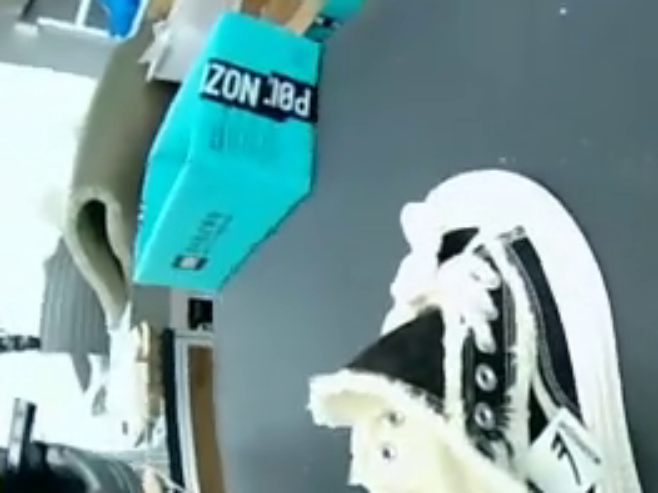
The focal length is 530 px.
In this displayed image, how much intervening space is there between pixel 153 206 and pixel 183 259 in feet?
0.548

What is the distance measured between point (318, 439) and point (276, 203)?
258 mm

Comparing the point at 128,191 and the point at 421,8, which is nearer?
the point at 421,8

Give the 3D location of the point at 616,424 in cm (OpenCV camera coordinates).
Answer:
(13.3, 8.5, 21.1)

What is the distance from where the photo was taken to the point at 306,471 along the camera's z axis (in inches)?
20.01

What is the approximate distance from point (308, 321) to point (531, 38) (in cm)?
33.7

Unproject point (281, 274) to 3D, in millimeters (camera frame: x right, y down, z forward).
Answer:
(-56, 30, 615)

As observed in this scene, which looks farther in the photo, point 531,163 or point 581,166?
point 531,163

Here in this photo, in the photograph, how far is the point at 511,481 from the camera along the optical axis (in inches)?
7.07

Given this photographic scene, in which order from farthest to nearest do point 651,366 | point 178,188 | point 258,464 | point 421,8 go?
1. point 258,464
2. point 178,188
3. point 421,8
4. point 651,366

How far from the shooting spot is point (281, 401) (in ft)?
1.887

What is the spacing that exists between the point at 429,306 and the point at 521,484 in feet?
0.302

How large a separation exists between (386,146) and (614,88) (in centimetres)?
22.7

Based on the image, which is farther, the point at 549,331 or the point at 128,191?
the point at 128,191

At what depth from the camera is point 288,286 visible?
591 millimetres

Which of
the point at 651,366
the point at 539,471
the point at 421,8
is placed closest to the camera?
the point at 539,471

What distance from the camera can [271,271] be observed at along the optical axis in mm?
644

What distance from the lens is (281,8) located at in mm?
1922

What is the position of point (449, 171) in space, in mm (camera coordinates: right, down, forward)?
(85, -55, 373)

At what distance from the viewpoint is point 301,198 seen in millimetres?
588

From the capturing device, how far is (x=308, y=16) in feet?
5.783

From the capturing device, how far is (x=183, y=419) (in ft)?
4.431

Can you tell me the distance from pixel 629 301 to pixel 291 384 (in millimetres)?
399
